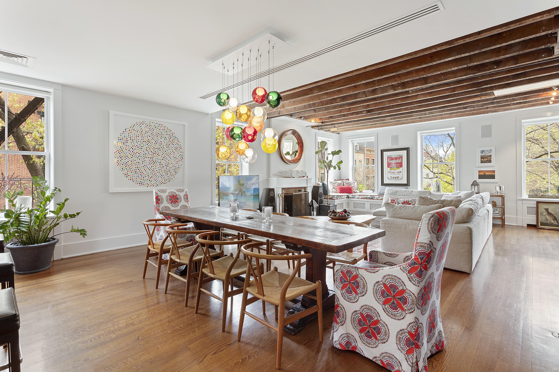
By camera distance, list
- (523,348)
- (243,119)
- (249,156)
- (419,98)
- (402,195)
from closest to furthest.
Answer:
(523,348) → (243,119) → (249,156) → (419,98) → (402,195)

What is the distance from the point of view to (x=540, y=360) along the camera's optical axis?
6.10ft

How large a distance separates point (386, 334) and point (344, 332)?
30cm

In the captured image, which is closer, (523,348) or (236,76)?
(523,348)

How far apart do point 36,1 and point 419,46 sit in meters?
3.45

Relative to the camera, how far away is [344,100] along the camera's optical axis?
5410mm

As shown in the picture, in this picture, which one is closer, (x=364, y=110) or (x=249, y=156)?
(x=249, y=156)

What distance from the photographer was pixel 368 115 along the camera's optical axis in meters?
6.66

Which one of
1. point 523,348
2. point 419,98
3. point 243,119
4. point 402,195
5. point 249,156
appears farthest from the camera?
point 402,195

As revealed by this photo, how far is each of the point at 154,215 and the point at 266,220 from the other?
2891 mm

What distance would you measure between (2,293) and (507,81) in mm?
6136

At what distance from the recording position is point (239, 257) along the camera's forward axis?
325 cm

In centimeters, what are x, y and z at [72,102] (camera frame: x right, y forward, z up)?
(-309, 426, 124)

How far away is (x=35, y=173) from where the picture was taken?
13.5ft

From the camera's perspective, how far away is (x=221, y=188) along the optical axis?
5844 millimetres

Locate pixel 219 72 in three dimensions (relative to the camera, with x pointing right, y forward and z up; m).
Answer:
(-0.77, 3.66, 1.47)

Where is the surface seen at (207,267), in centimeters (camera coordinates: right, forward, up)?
(-65, 256, -73)

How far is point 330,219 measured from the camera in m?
3.77

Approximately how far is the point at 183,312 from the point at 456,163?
7.57 meters

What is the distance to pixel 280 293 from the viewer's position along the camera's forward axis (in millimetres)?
1951

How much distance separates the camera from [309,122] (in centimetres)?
785

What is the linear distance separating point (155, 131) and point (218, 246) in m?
2.41

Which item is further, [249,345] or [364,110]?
[364,110]
